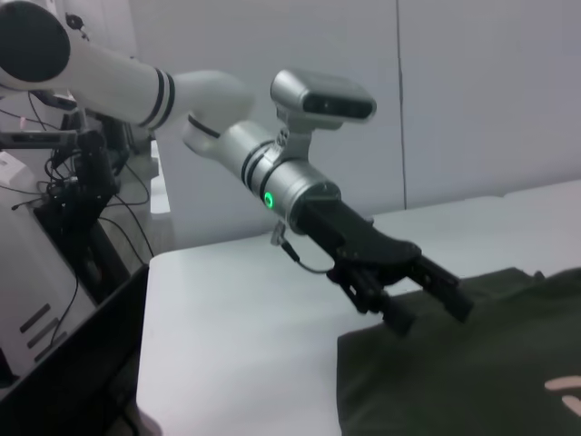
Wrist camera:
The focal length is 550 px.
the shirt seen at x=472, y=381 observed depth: 479 mm
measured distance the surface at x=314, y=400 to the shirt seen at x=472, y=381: 137 mm
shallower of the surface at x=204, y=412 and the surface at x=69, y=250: the surface at x=204, y=412
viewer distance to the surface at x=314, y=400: 484 mm
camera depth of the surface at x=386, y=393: 476 mm
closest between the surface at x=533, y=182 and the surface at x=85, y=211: the surface at x=533, y=182
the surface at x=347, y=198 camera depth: 910 mm
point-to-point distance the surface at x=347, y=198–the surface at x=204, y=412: 500 mm
